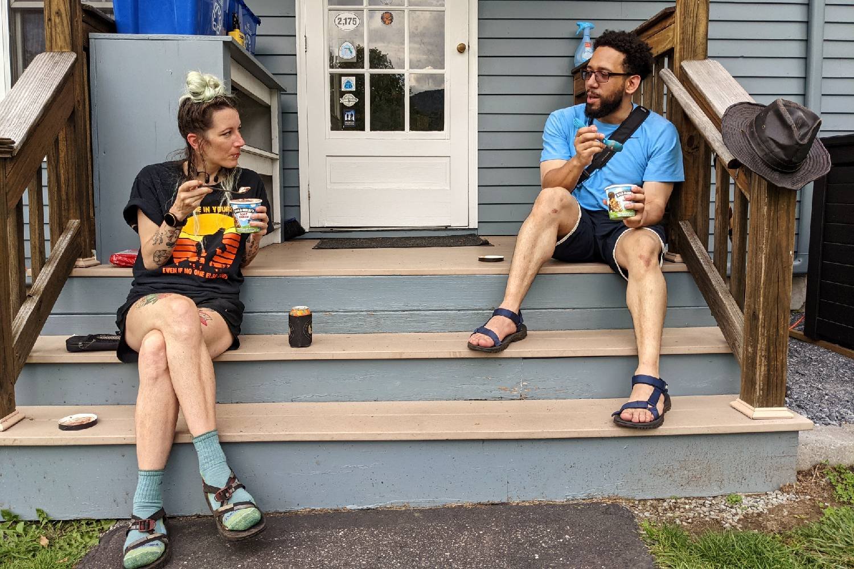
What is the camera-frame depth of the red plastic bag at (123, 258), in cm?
260.9
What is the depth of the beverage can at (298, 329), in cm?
231.8
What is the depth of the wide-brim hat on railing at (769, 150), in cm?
202.9
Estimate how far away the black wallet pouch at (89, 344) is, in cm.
232.6
